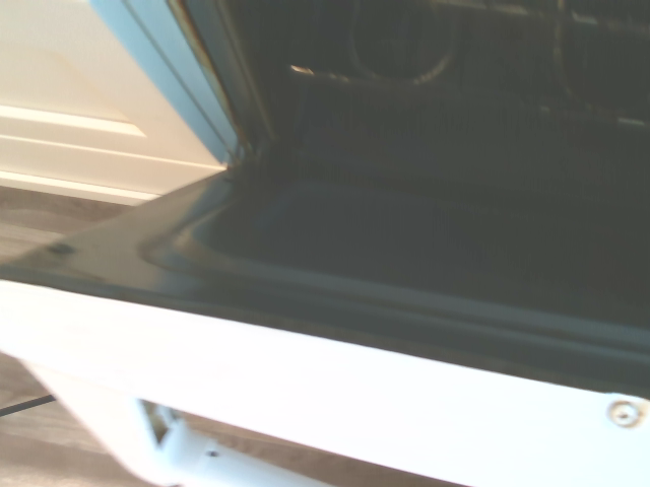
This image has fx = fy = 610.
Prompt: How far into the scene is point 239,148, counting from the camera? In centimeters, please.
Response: That's 58.4 cm.

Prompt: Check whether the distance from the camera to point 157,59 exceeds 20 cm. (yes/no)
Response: yes

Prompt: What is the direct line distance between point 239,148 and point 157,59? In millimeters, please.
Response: My estimate is 187 mm.

